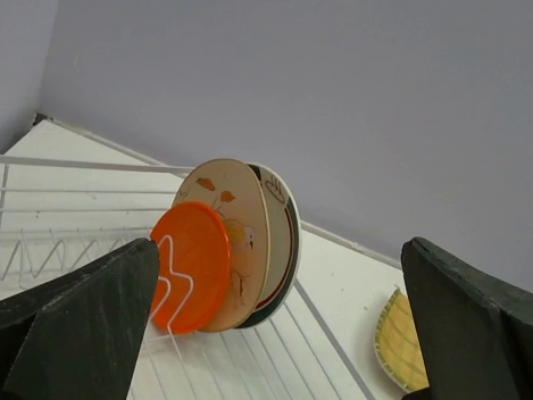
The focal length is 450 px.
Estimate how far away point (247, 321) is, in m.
0.481
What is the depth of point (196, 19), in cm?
65.1
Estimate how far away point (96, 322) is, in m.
0.103
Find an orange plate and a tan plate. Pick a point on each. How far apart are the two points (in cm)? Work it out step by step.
Orange plate: pixel (199, 253), depth ≈ 50.7 cm
Tan plate: pixel (224, 184), depth ≈ 52.6 cm
Difference across the image ≈ 8.3 cm
Depth difference = 52.6 - 50.7 = 1.9 cm
Total distance = √(difference across the image² + depth difference²) = √(8.3² + 1.9²) = 8.5 cm
